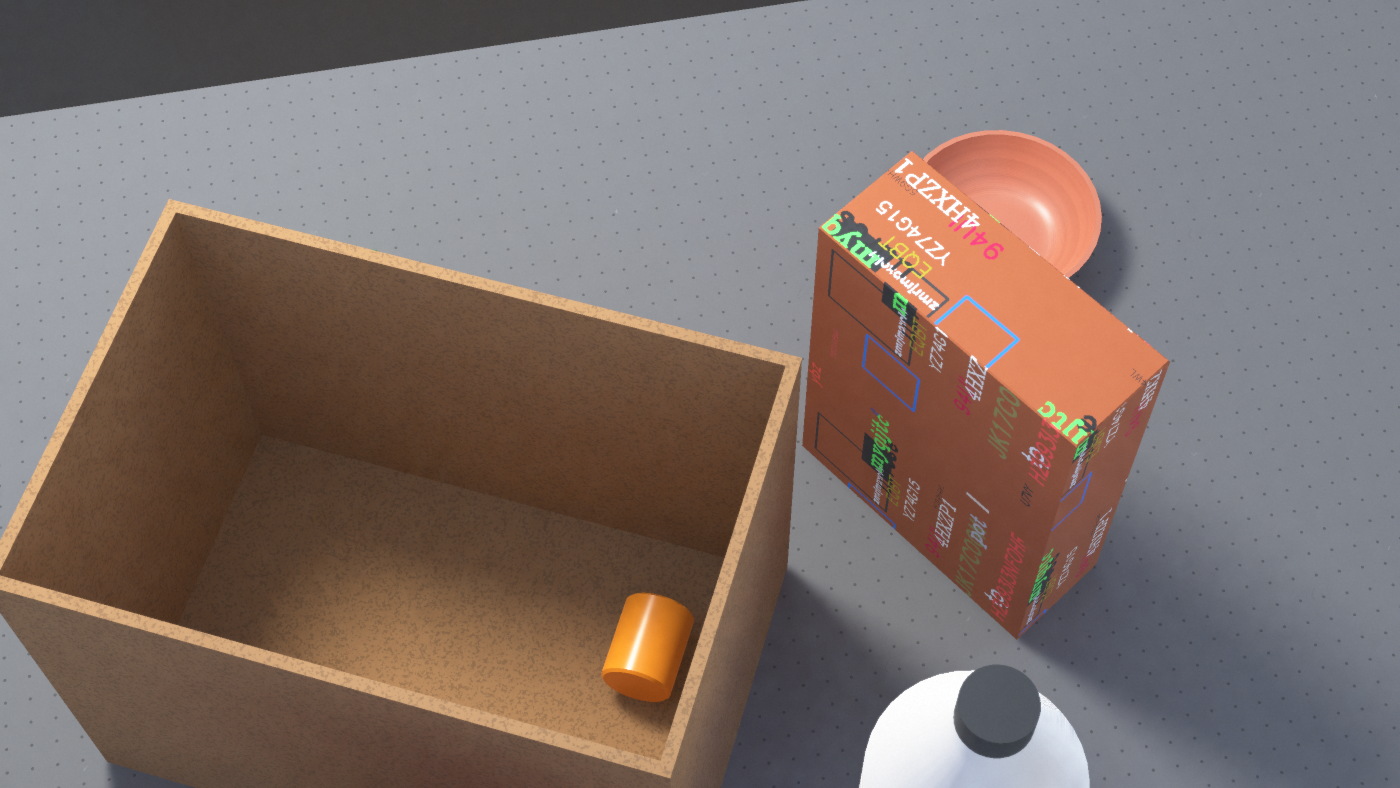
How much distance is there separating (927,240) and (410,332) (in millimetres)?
247

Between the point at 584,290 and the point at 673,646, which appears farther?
the point at 584,290

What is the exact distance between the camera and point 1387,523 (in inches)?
45.83

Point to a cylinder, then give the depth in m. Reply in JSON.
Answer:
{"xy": [647, 647], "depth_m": 1.090}

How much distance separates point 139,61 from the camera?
7.680ft

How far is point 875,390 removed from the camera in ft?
3.502

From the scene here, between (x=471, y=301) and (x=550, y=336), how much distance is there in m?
0.039

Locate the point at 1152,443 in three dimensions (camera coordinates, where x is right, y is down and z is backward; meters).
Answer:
(0.245, 0.027, -1.188)

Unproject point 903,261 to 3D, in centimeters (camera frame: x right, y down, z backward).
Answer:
(9.2, -6.0, -99.0)

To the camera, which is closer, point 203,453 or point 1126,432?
point 1126,432

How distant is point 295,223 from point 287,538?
201 mm

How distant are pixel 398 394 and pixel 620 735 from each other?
0.205m

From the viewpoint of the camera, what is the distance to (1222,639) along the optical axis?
113.3cm

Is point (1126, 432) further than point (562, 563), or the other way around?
point (562, 563)

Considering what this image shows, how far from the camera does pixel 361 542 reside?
1.159 metres

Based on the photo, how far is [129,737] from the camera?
41.39 inches

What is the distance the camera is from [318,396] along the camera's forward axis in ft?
3.698

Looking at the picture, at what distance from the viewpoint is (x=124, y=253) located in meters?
1.251
